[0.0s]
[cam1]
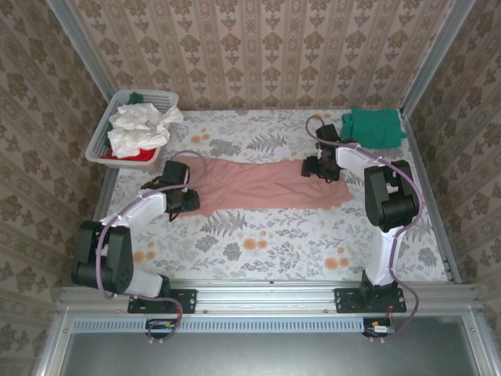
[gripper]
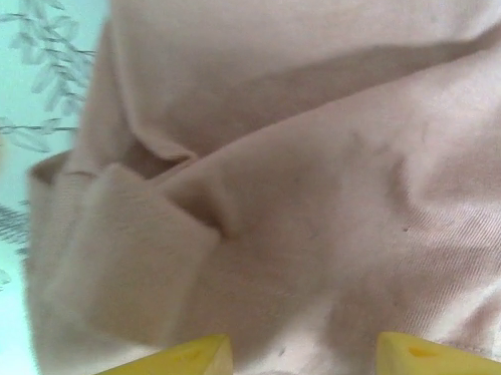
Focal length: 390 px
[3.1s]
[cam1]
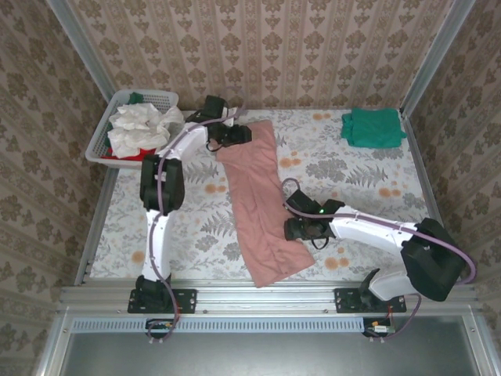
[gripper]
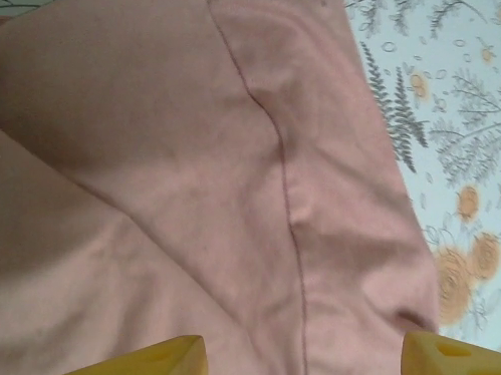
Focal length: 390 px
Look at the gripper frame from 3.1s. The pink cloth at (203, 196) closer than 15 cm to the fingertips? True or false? True
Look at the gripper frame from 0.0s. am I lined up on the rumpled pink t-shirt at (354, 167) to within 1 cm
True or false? False
